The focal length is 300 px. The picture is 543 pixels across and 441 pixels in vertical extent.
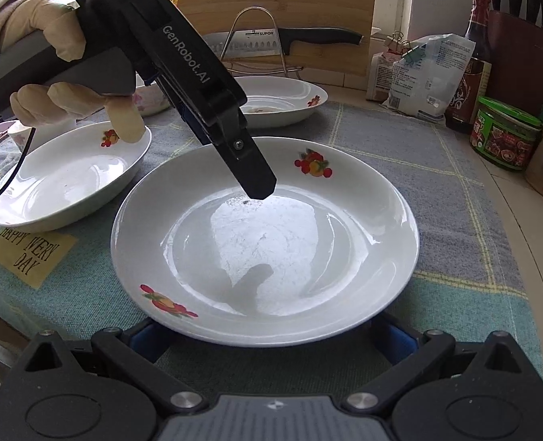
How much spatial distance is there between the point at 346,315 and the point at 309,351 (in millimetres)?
29

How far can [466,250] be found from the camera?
191 mm

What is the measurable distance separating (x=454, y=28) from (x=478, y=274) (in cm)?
47.3

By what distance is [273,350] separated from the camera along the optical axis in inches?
5.38

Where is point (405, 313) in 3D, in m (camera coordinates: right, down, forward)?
(0.076, 0.052, 0.152)

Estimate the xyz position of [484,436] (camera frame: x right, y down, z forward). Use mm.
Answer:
(39, 39, 33)

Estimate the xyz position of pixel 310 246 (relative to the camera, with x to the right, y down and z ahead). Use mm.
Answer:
(24, 16, 185)

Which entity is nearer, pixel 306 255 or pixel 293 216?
pixel 306 255

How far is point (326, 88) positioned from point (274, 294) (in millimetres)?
464

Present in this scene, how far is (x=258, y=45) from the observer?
0.430 meters

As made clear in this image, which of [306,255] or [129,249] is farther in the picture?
[306,255]

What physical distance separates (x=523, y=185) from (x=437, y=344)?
1.192 feet

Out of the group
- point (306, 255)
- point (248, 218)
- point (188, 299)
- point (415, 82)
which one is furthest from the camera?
point (415, 82)

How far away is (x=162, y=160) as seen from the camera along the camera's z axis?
0.283 m

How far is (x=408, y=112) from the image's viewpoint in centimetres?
41.4

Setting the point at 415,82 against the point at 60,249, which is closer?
the point at 60,249

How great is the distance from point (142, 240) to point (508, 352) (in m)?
0.186

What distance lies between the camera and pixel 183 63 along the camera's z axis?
10.9 centimetres

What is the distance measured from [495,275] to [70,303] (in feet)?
0.955

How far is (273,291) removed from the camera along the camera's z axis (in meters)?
0.159

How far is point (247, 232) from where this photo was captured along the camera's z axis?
0.196m

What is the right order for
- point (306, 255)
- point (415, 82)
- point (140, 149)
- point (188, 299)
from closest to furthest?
point (188, 299) < point (306, 255) < point (140, 149) < point (415, 82)

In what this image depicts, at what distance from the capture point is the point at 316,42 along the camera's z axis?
0.401m
